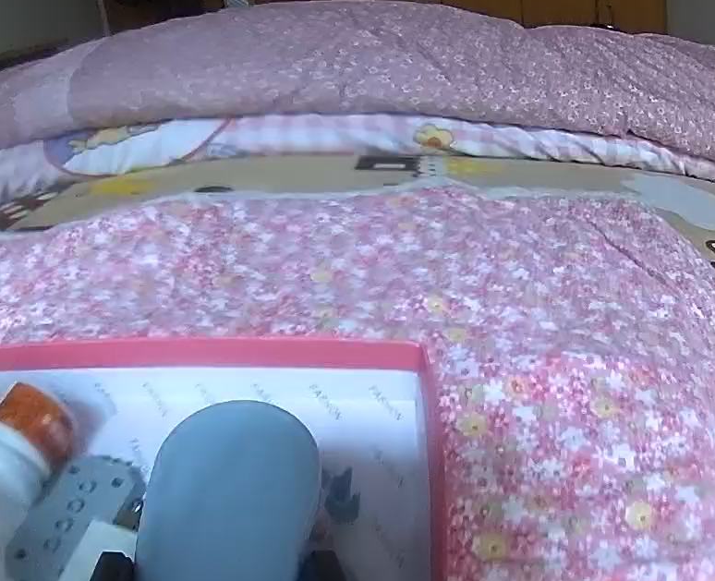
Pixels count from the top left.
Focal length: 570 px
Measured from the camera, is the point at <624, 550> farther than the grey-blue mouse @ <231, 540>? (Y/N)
Y

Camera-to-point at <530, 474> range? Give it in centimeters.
approximately 22.4cm

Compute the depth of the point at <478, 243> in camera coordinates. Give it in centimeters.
approximately 43.1cm

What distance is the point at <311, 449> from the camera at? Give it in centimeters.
approximately 12.7cm

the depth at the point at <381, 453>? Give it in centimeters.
approximately 22.7cm

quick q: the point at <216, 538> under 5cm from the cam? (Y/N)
N

